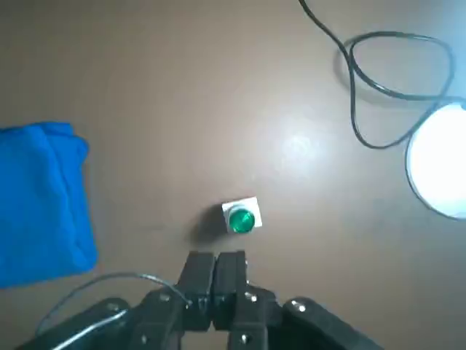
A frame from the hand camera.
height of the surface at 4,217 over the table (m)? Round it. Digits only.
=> 0.03
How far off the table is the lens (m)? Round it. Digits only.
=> 0.34
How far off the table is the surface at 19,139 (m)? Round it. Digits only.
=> 0.03
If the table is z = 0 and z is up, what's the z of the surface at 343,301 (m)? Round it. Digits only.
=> 0.00
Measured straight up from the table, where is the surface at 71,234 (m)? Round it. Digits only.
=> 0.03
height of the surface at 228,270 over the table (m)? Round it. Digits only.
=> 0.22
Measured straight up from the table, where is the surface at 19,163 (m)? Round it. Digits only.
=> 0.03
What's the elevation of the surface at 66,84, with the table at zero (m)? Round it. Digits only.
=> 0.00
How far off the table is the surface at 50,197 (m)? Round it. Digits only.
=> 0.03
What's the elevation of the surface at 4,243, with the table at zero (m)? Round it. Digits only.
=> 0.03
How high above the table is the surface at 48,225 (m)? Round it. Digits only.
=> 0.03
